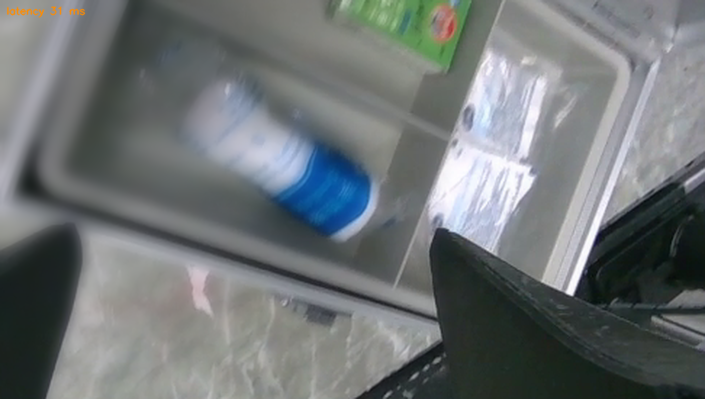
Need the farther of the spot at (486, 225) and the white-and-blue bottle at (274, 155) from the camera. The more distant is the spot at (486, 225).
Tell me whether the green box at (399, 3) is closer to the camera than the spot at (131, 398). Yes
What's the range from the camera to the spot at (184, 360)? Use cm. Approximately 34.5 centimetres.
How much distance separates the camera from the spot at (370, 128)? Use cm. Somewhere near 27.3 centimetres.
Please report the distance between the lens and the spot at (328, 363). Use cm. Close to 39.4 centimetres.
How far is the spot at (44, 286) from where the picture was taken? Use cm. Roughly 12.1 centimetres from the viewpoint.
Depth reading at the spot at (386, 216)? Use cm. The depth is 26.9 centimetres.
